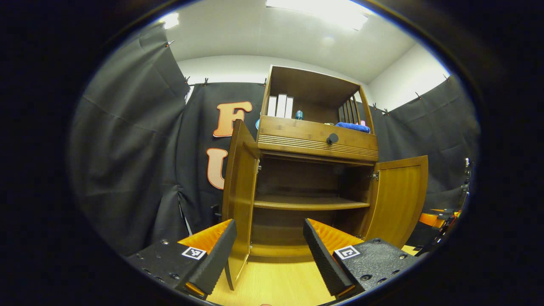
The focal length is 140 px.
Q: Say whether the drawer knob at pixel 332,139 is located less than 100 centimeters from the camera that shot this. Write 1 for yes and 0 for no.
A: 1
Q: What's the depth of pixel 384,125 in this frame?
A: That's 99.2 centimeters.
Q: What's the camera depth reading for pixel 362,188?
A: It's about 56.1 centimeters away.
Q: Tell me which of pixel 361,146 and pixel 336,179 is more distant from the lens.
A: Farther: pixel 336,179
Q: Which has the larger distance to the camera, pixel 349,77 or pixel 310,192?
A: Looks like pixel 349,77.
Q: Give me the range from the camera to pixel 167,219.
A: Depth: 63.1 centimeters.
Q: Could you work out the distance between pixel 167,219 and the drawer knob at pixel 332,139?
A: Straight line: 110.8 centimeters.
